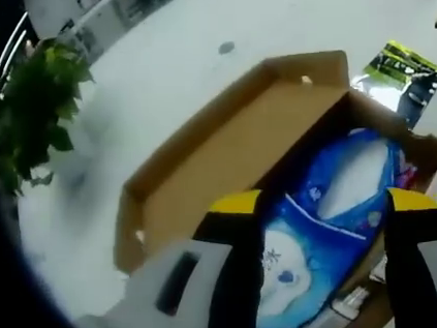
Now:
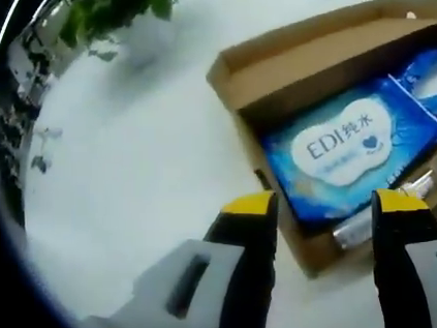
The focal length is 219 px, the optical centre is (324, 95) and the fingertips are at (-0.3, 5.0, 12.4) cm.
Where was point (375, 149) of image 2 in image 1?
[293, 283]
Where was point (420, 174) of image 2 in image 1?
[352, 286]
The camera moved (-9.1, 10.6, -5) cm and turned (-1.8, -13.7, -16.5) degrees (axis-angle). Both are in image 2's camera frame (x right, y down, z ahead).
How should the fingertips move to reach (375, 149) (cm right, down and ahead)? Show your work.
In image 1: (293, 283)
Lens distortion: too large to triangulate
Depth ≈ 21.1 cm
Right of the camera ≈ 5.1 cm
Down from the camera ≈ 5.4 cm
From the fingertips = (right, down, depth) − fingertips = (5.1, 5.4, 21.1) − (-0.3, 5.0, 12.4) = (5.4, 0.4, 8.7) cm
If I closed now, would that point be between the fingertips? no
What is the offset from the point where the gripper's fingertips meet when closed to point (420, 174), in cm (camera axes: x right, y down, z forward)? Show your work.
In image 1: (352, 286)
Lens distortion: too large to triangulate
Depth ≈ 20.6 cm
Right of the camera ≈ 10.2 cm
Down from the camera ≈ 8.3 cm
From the fingertips = (right, down, depth) − fingertips = (10.2, 8.3, 20.6) − (-0.3, 5.0, 12.4) = (10.5, 3.3, 8.2) cm
If I closed now, would that point be between the fingertips? no
